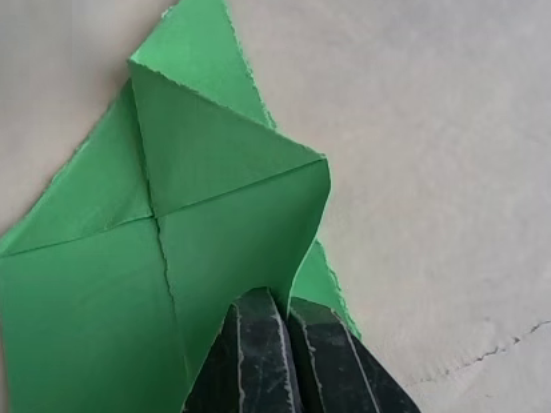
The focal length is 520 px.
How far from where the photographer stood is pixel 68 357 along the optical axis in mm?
105

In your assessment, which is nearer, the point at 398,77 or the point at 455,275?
the point at 455,275

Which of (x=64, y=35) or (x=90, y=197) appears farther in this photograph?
(x=64, y=35)

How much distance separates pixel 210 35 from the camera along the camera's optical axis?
144mm

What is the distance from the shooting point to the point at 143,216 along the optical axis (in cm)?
12.0

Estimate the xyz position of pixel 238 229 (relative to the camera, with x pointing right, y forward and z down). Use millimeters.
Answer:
(-8, 115, 5)

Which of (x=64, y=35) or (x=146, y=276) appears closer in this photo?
(x=146, y=276)

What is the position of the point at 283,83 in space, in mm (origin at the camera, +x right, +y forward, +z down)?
(2, 137, -31)

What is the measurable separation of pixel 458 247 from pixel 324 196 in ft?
0.10

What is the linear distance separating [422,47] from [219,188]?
6.6cm

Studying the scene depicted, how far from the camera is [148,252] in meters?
0.12

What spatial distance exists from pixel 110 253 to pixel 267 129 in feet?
0.15

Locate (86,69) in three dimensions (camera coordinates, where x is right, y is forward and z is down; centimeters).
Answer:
(-5.2, 14.2, -3.7)

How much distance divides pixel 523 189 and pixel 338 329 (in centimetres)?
6.2

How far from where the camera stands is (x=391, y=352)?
4.07 inches

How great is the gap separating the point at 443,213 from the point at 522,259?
0.060ft

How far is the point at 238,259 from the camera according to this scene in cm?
11.2

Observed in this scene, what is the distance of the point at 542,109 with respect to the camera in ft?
0.42

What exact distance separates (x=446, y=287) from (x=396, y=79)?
0.182 ft

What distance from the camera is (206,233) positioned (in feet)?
0.38

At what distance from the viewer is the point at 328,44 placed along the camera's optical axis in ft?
0.47
